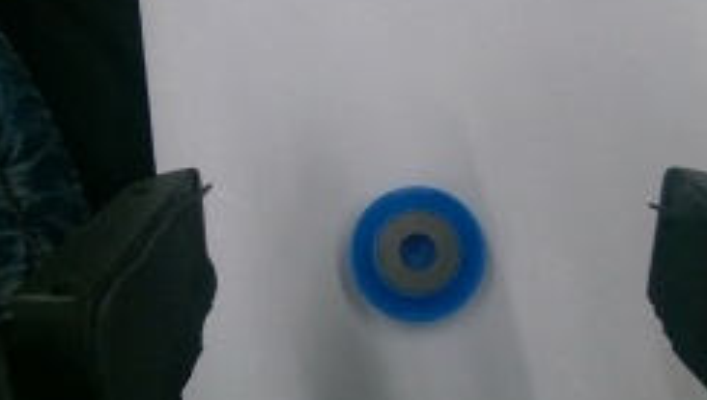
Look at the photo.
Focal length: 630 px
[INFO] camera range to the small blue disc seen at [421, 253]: 6 inches
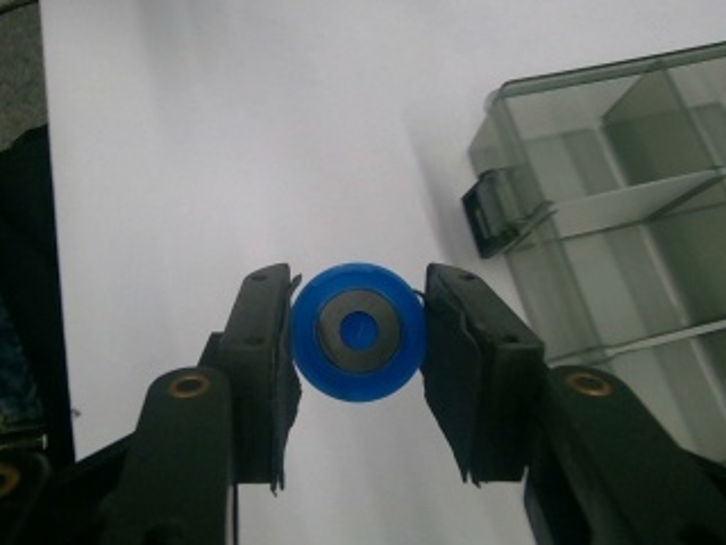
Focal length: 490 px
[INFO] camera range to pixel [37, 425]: 8 inches
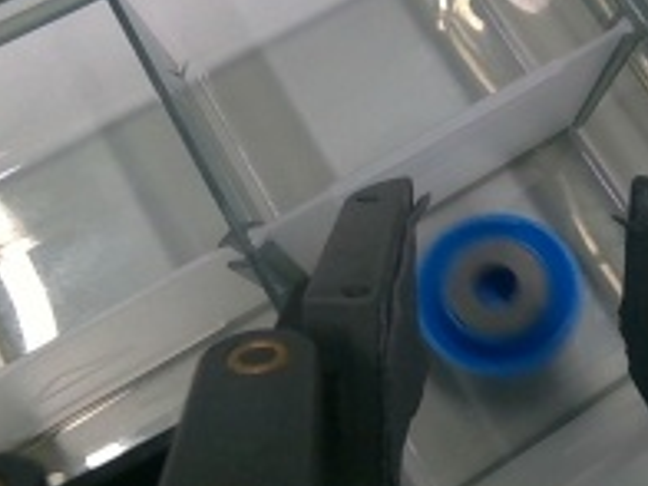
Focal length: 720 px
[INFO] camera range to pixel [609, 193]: 5 inches
